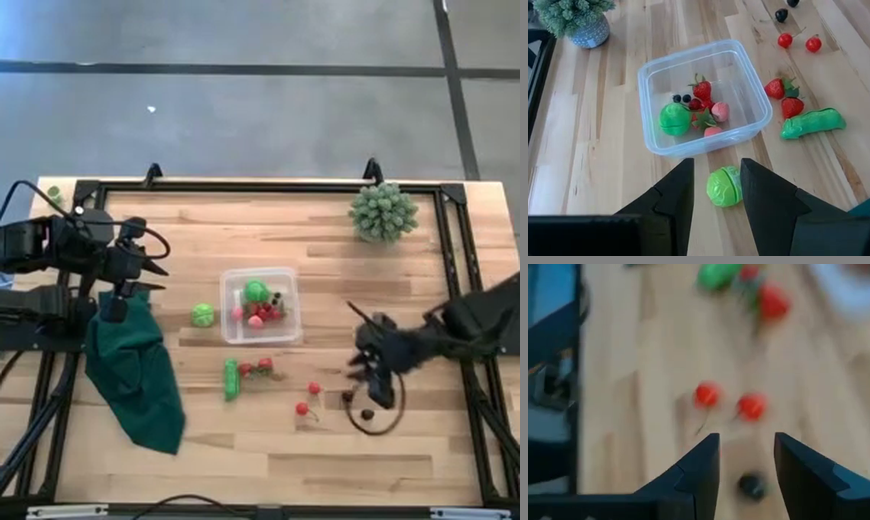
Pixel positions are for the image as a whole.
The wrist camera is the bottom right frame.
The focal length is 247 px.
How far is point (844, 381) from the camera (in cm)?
22.0
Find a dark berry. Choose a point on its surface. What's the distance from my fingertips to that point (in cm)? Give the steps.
Where the fingertips would meet: pixel (750, 443), depth ≈ 10.9 cm
Dark berry: pixel (750, 486), depth ≈ 20.5 cm
Ahead = object depth - fingertip depth = 20.5 - 10.9 = 9.6 cm
Right of the fingertips ≈ 0.9 cm
Down from the fingertips ≈ 5.3 cm
Total distance = sqrt(ahead^2 + right^2 + down^2) = sqrt(9.6^2 + 0.9^2 + 5.3^2) = 11.0 cm
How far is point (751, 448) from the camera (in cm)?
23.2
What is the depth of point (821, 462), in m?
0.08
